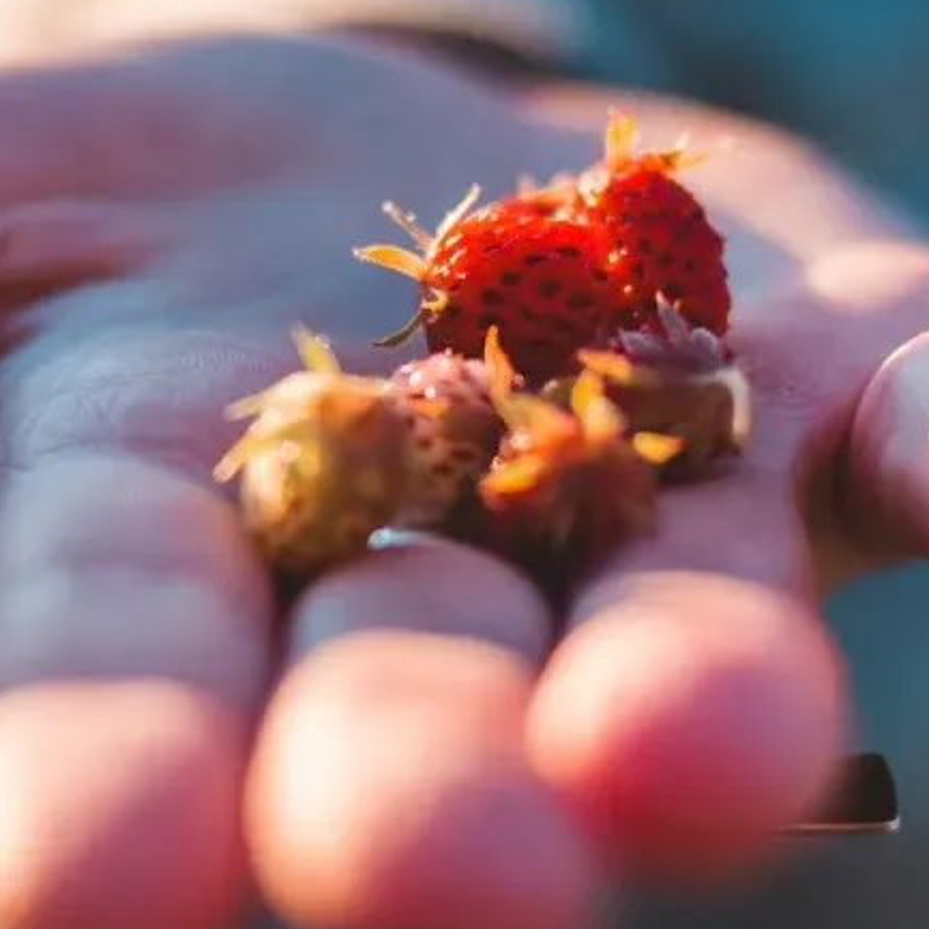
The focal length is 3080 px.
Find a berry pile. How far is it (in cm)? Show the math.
Pixel: (513, 378)
Endpoints: (256, 533), (719, 258)
Size in pixels = √((719 − 256)² + (533 − 258)²) = 539 px
Physical size ≈ 3.3 cm
Depth = focal length × physical size / size in pixels = 3080 × 3.3 / 539 = 18.9 cm
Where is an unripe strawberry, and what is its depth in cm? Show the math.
Pixel: (318, 462)
Endpoints: (299, 573), (331, 348)
Size in pixels = √((331 − 299)² + (573 − 348)²) = 227 px
Physical size ≈ 1.3 cm
Depth = focal length × physical size / size in pixels = 3080 × 1.3 / 227 = 17.6 cm
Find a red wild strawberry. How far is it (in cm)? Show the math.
Pixel: (500, 282)
Endpoints: (357, 249), (603, 307)
Size in pixels = √((603 − 357)² + (307 − 249)²) = 253 px
Physical size ≈ 1.7 cm
Depth = focal length × physical size / size in pixels = 3080 × 1.7 / 253 = 20.7 cm
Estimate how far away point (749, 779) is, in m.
0.152
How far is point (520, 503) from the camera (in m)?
0.180
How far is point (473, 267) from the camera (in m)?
0.204
